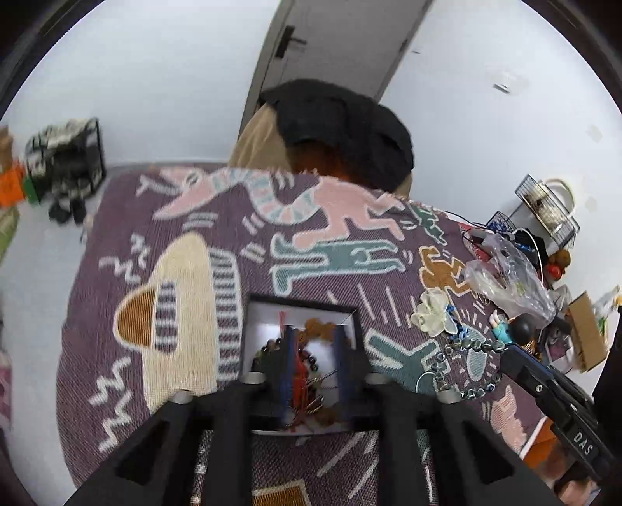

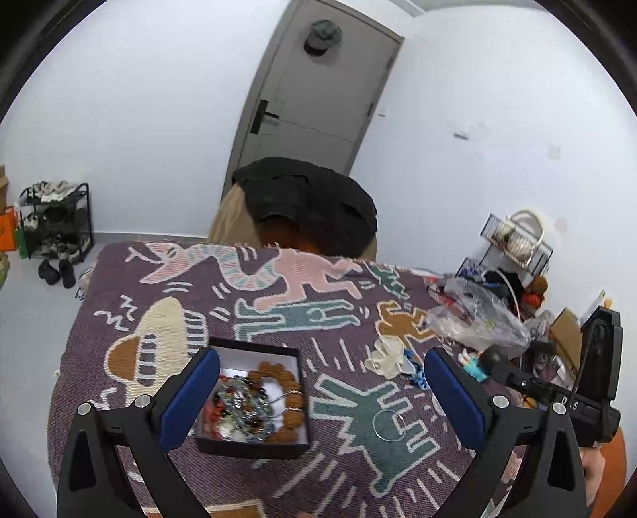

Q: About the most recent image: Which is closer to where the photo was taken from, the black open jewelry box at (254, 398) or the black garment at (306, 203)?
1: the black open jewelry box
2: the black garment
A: 1
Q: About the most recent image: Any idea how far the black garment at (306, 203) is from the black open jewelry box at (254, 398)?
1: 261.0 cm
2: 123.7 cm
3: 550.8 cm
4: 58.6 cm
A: 4
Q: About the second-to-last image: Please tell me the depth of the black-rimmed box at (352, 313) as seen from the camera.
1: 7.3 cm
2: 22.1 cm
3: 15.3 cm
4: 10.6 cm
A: 2
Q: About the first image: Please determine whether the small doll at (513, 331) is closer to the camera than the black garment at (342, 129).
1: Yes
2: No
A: 1
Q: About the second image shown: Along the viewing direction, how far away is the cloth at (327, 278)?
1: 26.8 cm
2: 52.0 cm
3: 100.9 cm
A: 2
